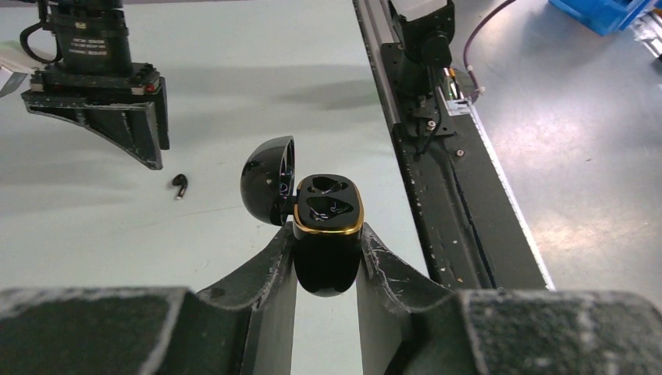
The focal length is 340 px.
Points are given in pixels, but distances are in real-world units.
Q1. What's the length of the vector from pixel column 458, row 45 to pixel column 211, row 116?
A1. 43 centimeters

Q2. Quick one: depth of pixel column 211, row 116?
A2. 47 centimeters

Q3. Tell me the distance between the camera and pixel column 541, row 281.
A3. 37 centimeters

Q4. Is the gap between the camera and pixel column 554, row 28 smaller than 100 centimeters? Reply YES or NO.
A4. YES

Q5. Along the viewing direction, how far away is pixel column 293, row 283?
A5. 8 centimeters

